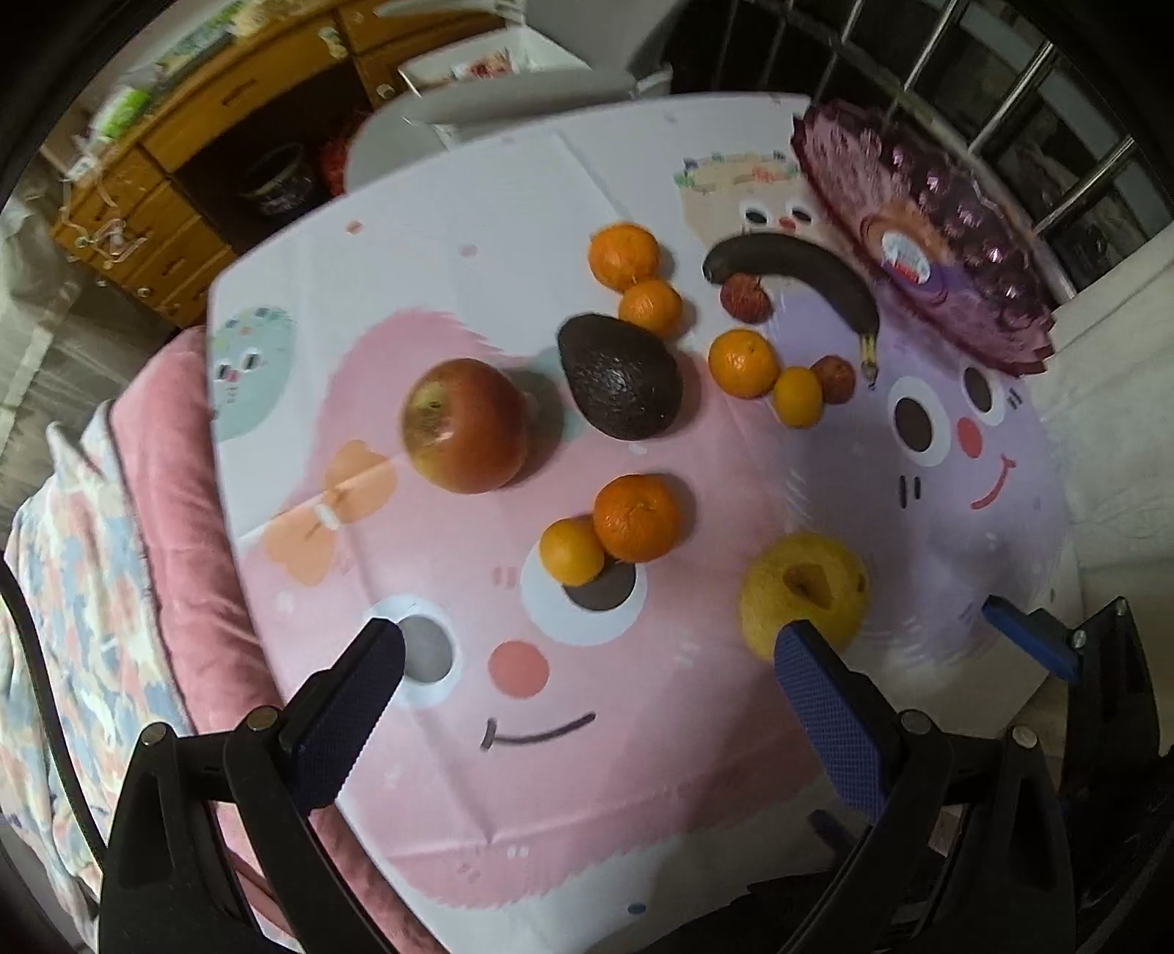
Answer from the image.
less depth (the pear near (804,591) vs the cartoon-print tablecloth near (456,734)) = pear
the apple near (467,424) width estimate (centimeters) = 6.5
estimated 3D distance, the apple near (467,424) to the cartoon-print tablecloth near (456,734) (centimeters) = 17.6
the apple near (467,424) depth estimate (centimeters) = 20.1
